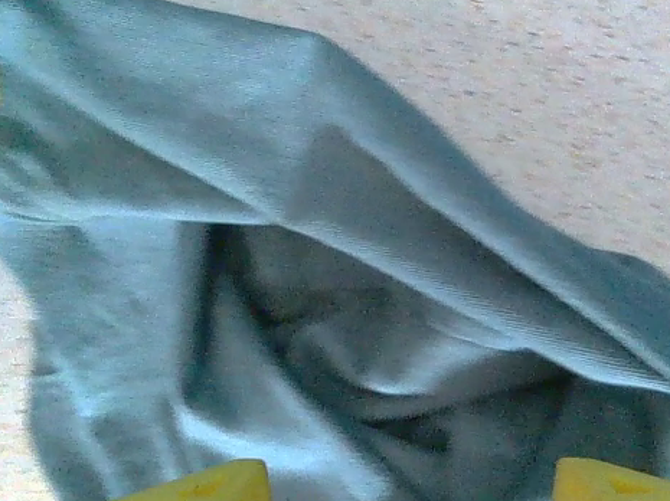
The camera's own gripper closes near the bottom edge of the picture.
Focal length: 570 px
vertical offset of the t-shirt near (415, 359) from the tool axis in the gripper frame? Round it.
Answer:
Move the gripper 0.03 meters down.
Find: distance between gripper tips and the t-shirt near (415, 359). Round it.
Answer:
0.08 meters in a straight line.
